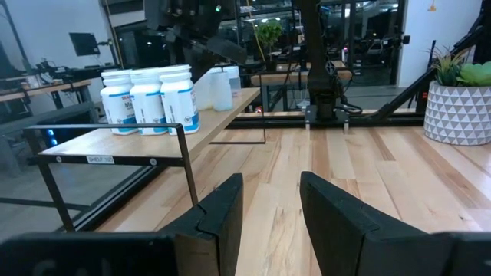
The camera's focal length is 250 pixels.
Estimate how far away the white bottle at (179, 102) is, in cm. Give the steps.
Real size ~ 3.8 cm
Opposite edges: (164, 106), (195, 100)
Size in pixels = sqrt((195 - 164)**2 + (106 - 100)**2) = 32 px
Depth = focal length * real size / size in pixels = 250 * 3.8 / 32 = 29.7 cm
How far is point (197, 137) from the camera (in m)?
0.299
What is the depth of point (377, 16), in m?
3.951
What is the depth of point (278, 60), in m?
2.215
